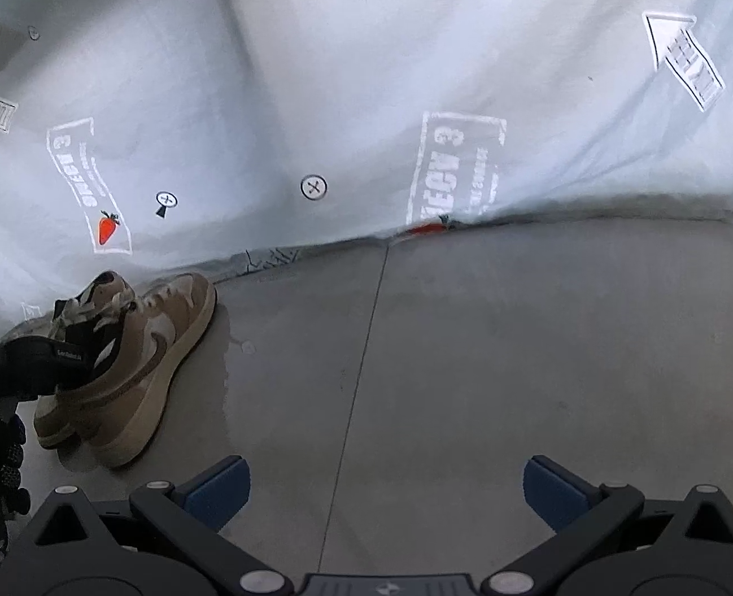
Question: What's the range from the camera to the spot at pixel (489,121)?
Answer: around 38.8 cm

Question: Is the spot at pixel (216,494) nearer the camera than the spot at pixel (668,218), or is it the reverse?
Answer: the spot at pixel (216,494)

Question: Is the spot at pixel (725,285) less than 10 cm out from the lens? Answer yes or no.
Answer: no

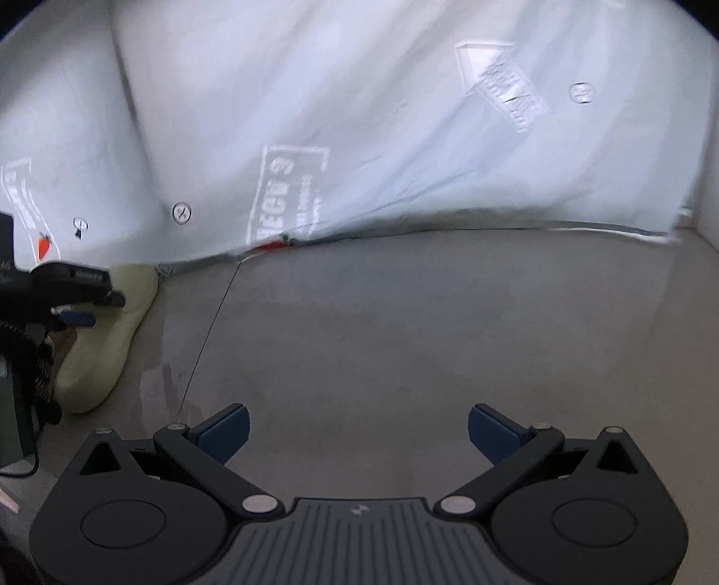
Question: What's the range from the camera to the spot at pixel (588,546)?
Answer: around 3.9 cm

Question: Is the spot at pixel (242,195) less than 60 cm out from the lens? Answer yes or no.
Answer: yes

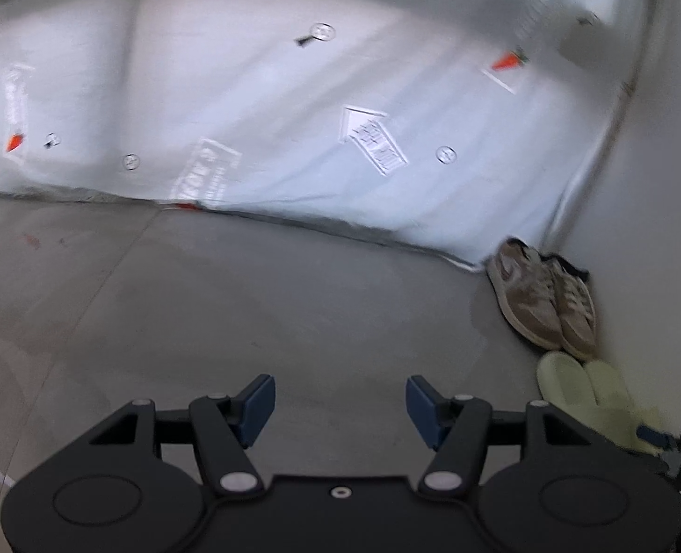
Question: What's the range from the camera to the spot at pixel (329,39)?
Answer: around 42.2 cm

Question: Is the spot at pixel (379,456) less than 10 cm out from the lens? Answer yes or no.
Answer: no

